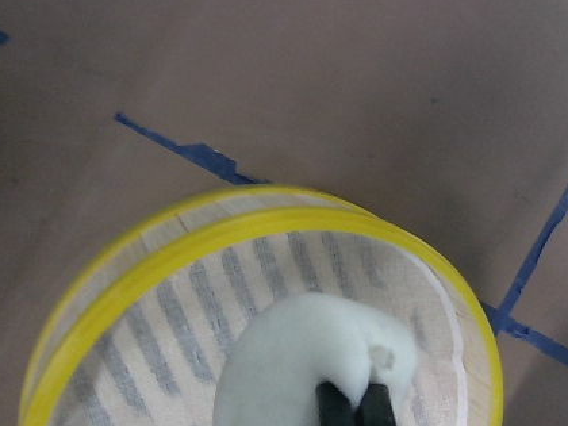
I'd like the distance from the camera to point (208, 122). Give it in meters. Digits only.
0.291
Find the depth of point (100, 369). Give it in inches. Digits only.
8.8
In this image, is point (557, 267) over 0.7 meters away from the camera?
no
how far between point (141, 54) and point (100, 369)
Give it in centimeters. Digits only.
13.5
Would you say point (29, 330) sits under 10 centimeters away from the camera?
no
